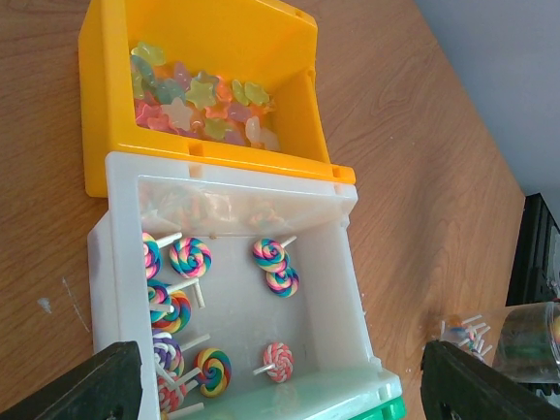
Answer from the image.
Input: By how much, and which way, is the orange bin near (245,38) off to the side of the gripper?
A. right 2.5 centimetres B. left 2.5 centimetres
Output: B.
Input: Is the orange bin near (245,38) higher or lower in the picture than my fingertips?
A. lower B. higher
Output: B.
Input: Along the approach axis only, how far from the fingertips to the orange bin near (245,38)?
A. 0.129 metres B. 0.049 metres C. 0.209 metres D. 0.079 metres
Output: C.
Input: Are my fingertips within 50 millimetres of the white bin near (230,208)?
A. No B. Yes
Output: A.
